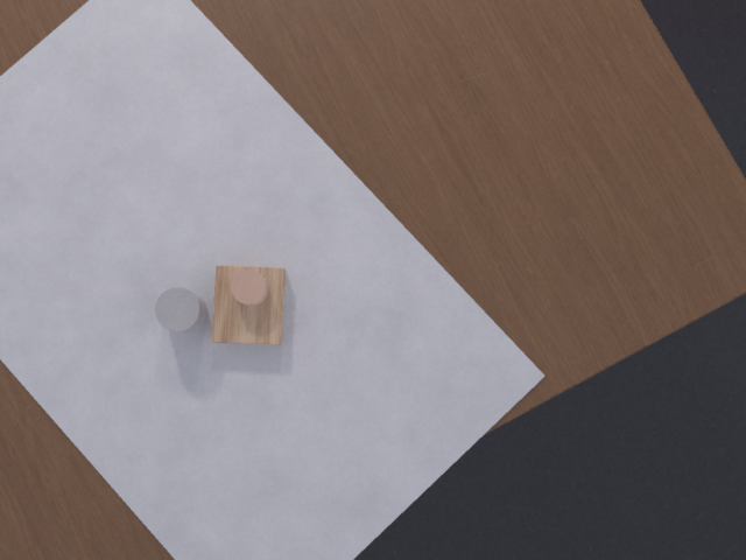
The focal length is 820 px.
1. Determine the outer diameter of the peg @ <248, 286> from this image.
Approx. 3.7 centimetres.
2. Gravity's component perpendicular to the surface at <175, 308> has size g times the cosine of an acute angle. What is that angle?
Approx. 0°.
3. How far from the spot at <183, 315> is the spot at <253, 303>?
Approx. 7.4 centimetres.
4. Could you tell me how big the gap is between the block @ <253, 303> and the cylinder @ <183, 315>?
Approx. 1.0 centimetres.
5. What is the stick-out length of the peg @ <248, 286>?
Approx. 2.1 centimetres.
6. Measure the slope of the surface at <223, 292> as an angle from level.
Approx. 0°.
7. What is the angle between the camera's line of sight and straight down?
Approx. 6°.
